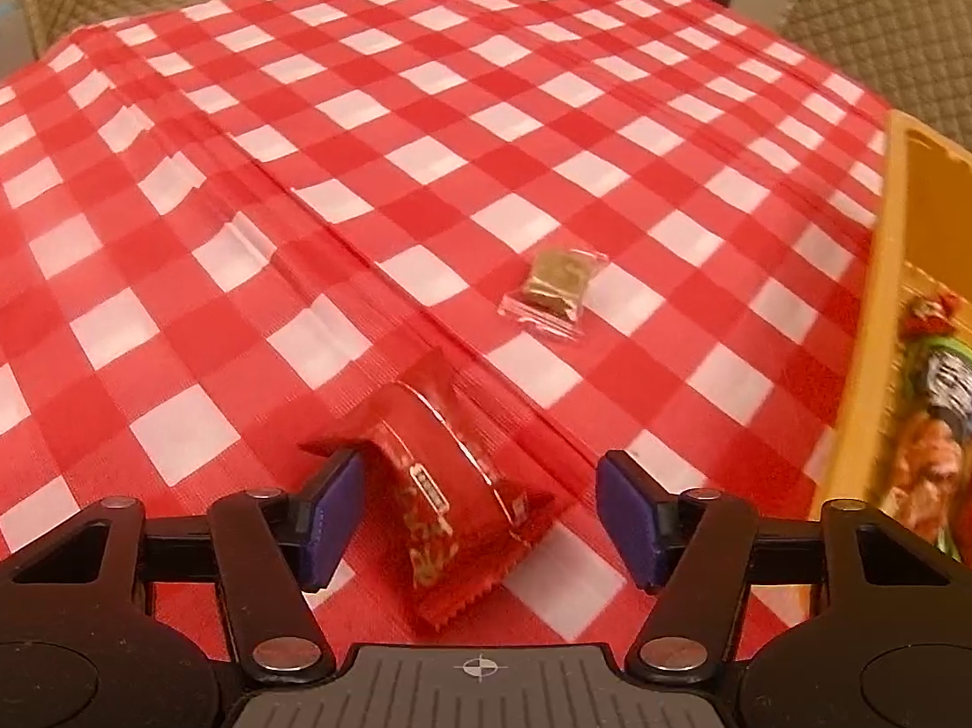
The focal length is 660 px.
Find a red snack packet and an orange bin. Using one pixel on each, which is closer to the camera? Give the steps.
Red snack packet: pixel (473, 521), depth ≈ 15.8 cm
Orange bin: pixel (953, 226), depth ≈ 27.9 cm
Comparison: 15.8 < 27.9
Closer to the camera: red snack packet
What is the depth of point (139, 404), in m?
0.190
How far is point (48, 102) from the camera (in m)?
0.292
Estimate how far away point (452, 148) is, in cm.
30.2
